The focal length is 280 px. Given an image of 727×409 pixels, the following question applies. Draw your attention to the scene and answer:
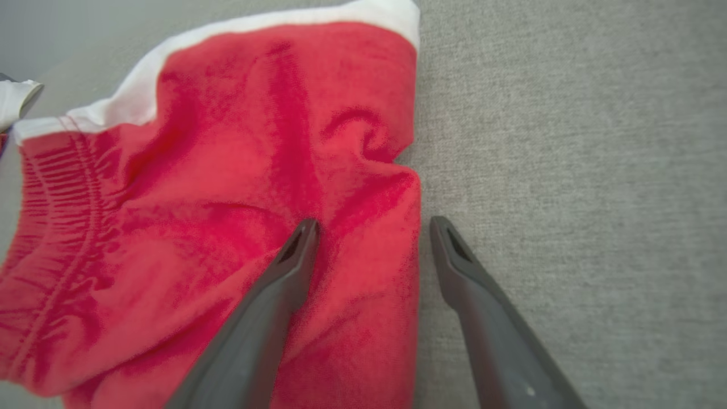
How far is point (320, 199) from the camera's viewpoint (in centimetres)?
10.4

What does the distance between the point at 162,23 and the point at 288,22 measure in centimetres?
25.6

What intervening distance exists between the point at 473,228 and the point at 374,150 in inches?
1.71

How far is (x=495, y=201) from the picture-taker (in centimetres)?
9.7

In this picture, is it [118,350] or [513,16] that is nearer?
[118,350]

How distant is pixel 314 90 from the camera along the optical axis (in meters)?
0.096

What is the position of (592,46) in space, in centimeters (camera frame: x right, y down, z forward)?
(9.2, -6.3, 10.8)

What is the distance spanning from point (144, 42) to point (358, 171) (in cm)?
29.3

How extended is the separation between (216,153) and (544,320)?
128 mm

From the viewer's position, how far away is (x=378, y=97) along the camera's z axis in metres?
0.095

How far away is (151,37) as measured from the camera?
0.250m

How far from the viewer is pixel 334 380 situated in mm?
86

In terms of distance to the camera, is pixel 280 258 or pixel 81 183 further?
pixel 81 183

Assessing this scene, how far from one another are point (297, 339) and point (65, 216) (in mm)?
120

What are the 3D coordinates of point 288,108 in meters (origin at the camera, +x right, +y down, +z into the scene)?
(-0.027, -0.034, 0.101)

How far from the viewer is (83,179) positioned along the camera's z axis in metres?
0.116

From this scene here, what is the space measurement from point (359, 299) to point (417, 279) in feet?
0.064

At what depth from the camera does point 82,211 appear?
0.119m

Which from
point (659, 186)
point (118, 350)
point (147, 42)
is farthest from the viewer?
point (147, 42)

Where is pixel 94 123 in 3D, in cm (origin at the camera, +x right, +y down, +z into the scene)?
(-11.2, -3.4, 11.3)

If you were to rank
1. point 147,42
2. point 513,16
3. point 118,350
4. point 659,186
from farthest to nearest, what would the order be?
1. point 147,42
2. point 513,16
3. point 118,350
4. point 659,186

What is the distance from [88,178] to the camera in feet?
0.383

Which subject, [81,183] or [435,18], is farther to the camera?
[435,18]
